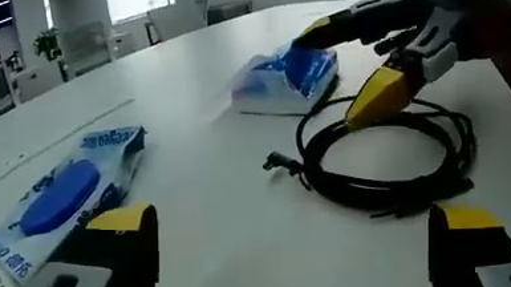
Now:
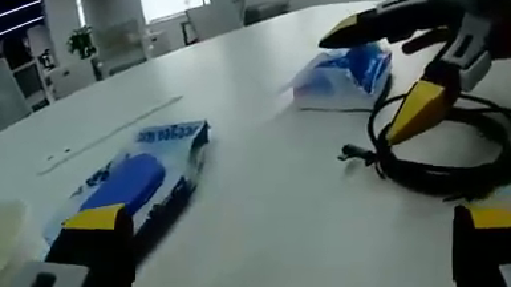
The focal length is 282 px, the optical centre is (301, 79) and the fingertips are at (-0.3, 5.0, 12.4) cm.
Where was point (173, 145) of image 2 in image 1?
[111, 151]
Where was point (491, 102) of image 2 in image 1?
[439, 106]
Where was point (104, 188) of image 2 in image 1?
[47, 193]
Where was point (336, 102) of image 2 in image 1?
[273, 106]
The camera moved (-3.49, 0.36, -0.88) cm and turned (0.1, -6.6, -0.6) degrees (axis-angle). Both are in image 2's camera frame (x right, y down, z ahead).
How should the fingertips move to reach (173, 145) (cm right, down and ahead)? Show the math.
In image 1: (111, 151)
Lens distortion: too large to triangulate
Depth by eye ≈ 26.4 cm
Right of the camera ≈ -13.3 cm
Down from the camera ≈ 6.8 cm
From the fingertips = (right, down, depth) - fingertips = (-13.3, 6.8, 26.4) - (-0.3, 5.0, 12.4) = (-13.0, 1.8, 14.0) cm
Between the fingers? no
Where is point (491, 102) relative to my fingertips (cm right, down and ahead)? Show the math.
In image 1: (439, 106)
Lens distortion: too large to triangulate
Depth by eye ≈ 24.4 cm
Right of the camera ≈ 19.8 cm
Down from the camera ≈ 2.5 cm
From the fingertips = (right, down, depth) - fingertips = (19.8, 2.5, 24.4) - (-0.3, 5.0, 12.4) = (20.1, -2.5, 12.0) cm
Between the fingers? no
